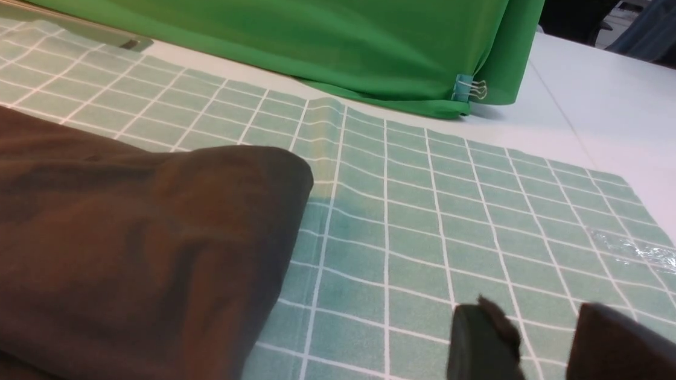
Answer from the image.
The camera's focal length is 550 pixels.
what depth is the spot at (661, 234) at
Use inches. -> 22.0 in.
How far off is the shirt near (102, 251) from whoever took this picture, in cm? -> Roughly 28.5 cm from the viewpoint.
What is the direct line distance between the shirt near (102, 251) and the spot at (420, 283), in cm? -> Best guess: 22.1 cm.
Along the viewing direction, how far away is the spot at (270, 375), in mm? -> About 303 mm.
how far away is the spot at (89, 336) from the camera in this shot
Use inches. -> It's about 10.0 in away.
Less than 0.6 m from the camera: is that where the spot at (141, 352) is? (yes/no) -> Yes.
